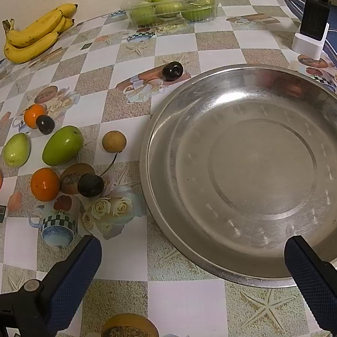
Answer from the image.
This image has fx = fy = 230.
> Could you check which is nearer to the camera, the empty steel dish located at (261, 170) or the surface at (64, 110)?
the empty steel dish located at (261, 170)
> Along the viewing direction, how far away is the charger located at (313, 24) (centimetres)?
23.5 cm
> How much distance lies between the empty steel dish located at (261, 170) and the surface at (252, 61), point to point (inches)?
7.0 in
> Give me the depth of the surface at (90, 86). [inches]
12.8 in
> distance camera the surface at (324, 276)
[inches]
2.4 in
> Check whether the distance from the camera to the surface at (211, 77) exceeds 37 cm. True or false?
false
